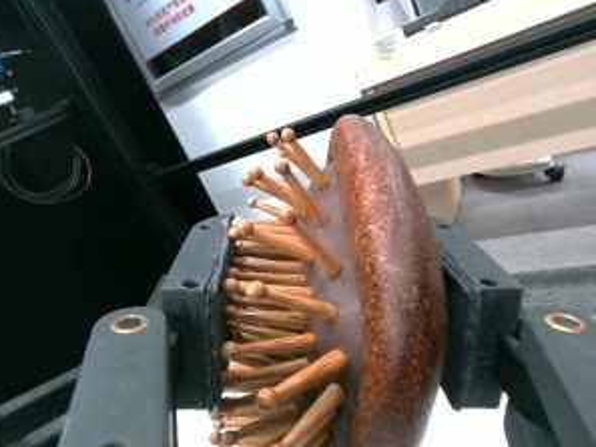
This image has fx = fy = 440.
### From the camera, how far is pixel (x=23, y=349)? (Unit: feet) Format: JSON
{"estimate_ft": 4.1}

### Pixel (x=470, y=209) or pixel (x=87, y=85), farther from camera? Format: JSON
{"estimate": "pixel (x=470, y=209)"}

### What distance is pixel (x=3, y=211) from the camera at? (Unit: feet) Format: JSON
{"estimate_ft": 4.0}

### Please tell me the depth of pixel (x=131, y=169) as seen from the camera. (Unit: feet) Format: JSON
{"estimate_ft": 4.6}

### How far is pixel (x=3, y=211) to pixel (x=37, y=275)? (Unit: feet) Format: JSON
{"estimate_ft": 0.7}

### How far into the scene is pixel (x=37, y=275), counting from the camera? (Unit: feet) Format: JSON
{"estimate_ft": 4.2}

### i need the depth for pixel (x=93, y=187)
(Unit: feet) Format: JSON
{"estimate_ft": 4.6}

